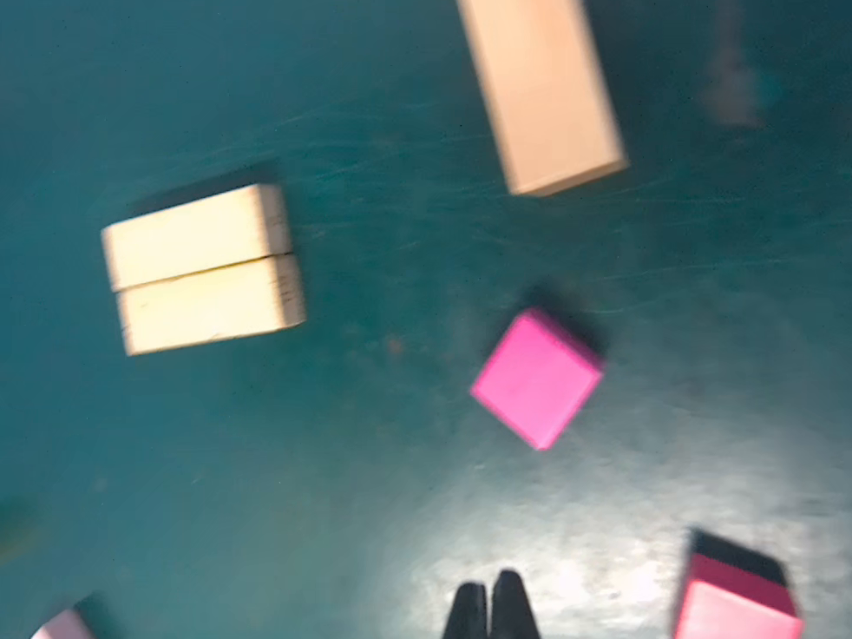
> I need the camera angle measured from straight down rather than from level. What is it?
about 25°
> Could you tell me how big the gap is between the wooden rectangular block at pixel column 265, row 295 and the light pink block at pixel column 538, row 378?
about 2.9 inches
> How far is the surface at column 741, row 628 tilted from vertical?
about 89°
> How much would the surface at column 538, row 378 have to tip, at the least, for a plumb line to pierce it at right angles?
about 2°
